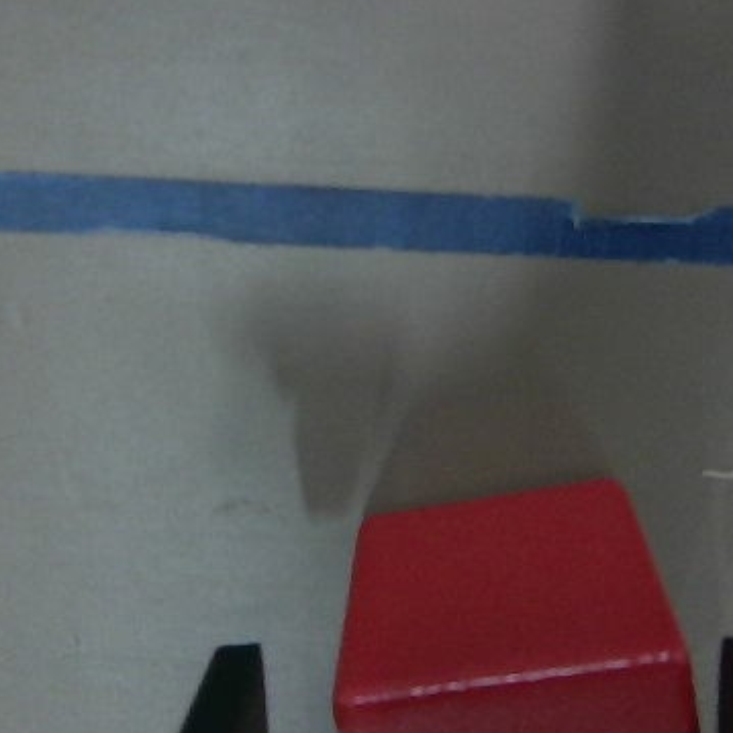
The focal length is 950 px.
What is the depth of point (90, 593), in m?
0.180
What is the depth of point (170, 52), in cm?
14.6
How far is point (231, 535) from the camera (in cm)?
17.5
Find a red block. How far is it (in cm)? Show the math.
Position in the image: (515, 693)
Edge pixels: (335, 693), (685, 648)
Apparent size = √((685 − 335)² + (693 − 648)²) = 353 px
Actual size ≈ 4.8 cm
Distance = focal length × actual size ÷ apparent size = 950 × 4.8 ÷ 353 = 12.9 cm
